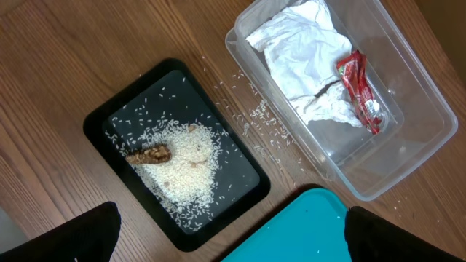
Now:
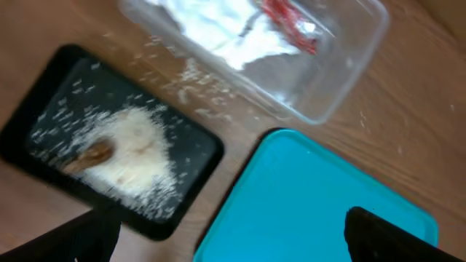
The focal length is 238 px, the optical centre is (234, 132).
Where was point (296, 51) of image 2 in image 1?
[358, 124]
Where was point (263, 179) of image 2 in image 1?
[290, 227]
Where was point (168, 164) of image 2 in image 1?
[212, 183]
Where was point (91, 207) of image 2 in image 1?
[132, 197]
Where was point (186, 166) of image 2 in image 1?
[226, 190]
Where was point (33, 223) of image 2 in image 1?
[82, 193]
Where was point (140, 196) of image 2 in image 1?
[178, 203]
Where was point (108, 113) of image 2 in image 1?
[179, 122]
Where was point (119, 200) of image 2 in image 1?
[160, 199]
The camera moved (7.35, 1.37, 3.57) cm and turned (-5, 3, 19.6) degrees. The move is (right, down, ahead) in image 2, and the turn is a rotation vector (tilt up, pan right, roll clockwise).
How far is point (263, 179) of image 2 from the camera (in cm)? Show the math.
Same point in image 1: (290, 227)
Lens distortion: small
With the camera's turn undone = (290, 227) rotated by (5, -3, -19.6) degrees = (300, 182)
Shift in x = 300 - 263 = 37 px
Pixels from centre = 300 - 234 = 66 px
Depth = (focal length * move right - pixels from centre * move ahead) / shift = (238 * 7.35 - 66 * 3.57) / 37 = (1749.3 - 235.62) / 37 = 1513.68 / 37 = 40.9 cm
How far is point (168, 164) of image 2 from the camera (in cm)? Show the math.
Same point in image 1: (212, 183)
Lens distortion: small
With the camera's turn undone = (212, 183) rotated by (5, -3, -19.6) degrees = (215, 169)
Shift in x = 215 - 168 = 47 px
Pixels from centre = 215 - 234 = -19 px
Depth = (focal length * move right - pixels from centre * move ahead) / shift = (238 * 7.35 - (-19) * 3.57) / 47 = (1749.3 - (-67.83)) / 47 = 1817.13 / 47 = 38.7 cm
